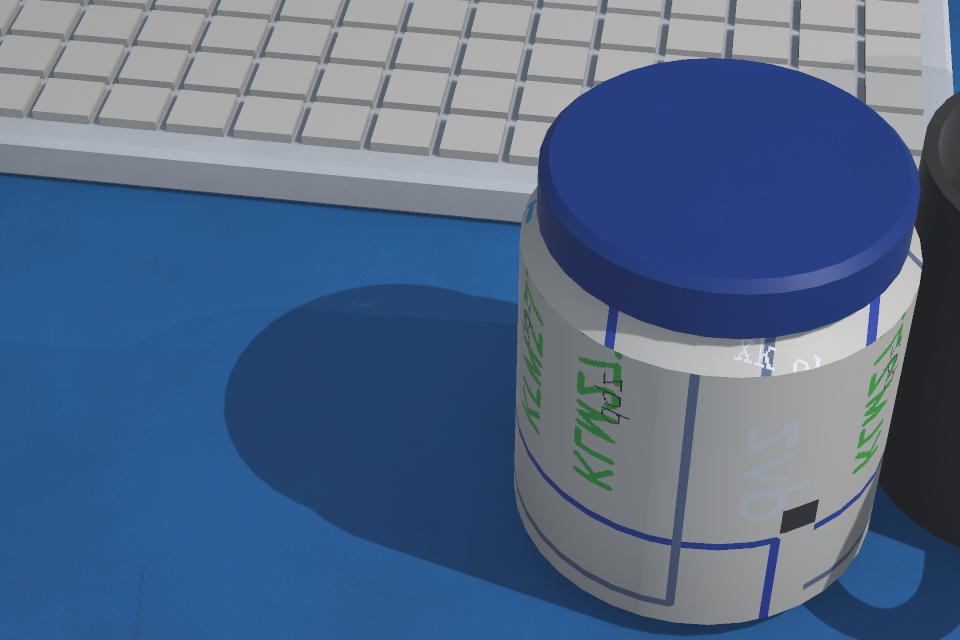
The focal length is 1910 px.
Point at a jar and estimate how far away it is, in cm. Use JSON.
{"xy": [711, 336], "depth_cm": 35.8}
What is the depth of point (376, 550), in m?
0.432
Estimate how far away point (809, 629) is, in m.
0.416
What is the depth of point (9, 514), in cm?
44.0
